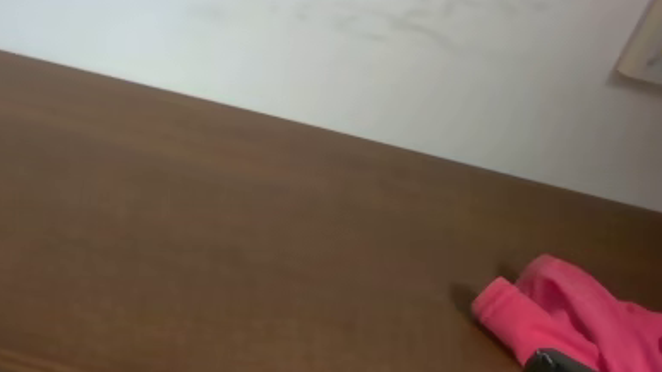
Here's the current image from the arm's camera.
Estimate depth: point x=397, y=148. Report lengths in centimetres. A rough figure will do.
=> 64 cm
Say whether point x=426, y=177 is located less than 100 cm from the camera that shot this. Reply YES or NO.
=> YES
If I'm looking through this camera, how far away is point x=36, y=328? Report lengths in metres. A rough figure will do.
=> 0.29 m
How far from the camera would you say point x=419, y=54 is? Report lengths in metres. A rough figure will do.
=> 0.59 m
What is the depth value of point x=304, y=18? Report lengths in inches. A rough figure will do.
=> 22 in
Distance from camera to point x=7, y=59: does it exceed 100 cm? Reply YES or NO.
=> NO
